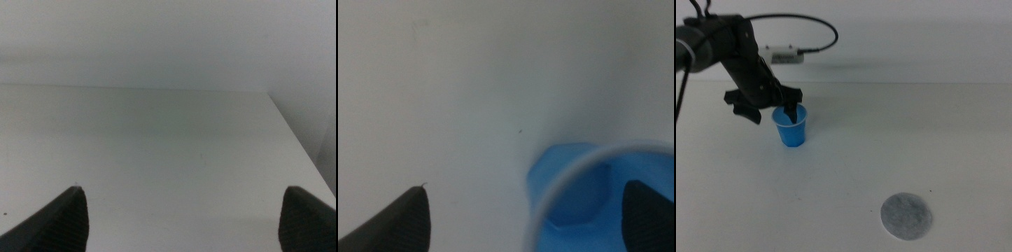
[request] camera to the cup at (x=571, y=177) distance pls
Use centimetres. Roughly is fine. Don't use digits.
[reply] seventeen centimetres
[request] In which lateral direction, left or right, does the cup at (x=571, y=177) sit relative to the gripper?
[reply] right
